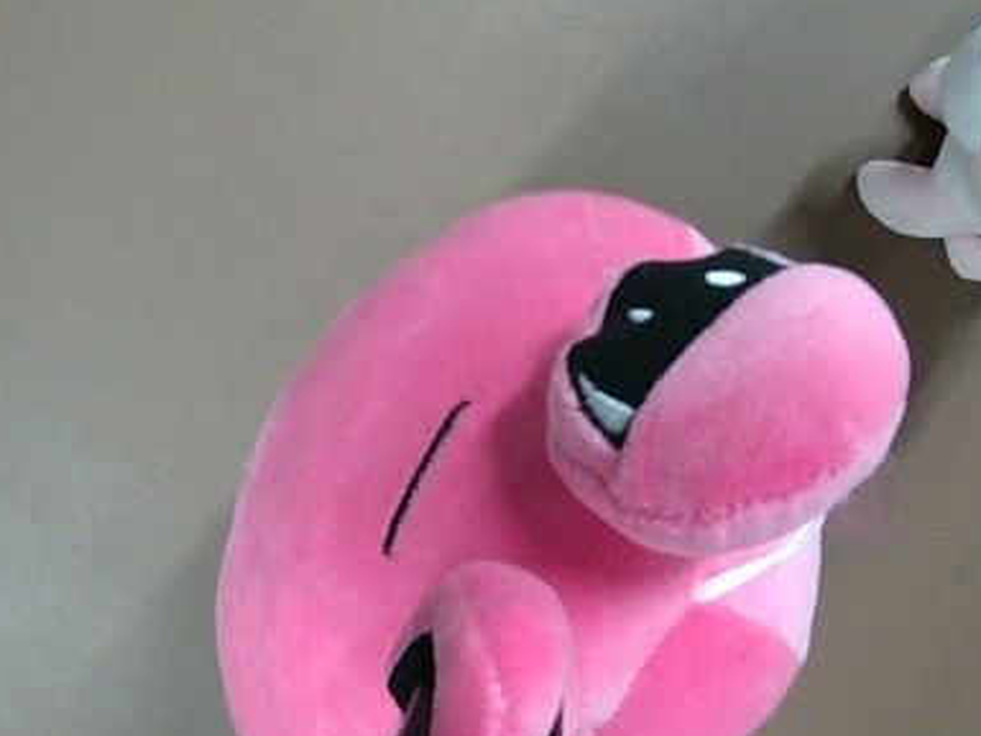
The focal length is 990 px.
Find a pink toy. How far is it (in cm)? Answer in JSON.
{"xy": [555, 453], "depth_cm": 15.8}
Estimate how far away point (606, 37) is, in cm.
47.1
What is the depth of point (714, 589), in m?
0.181
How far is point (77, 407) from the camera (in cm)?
44.5
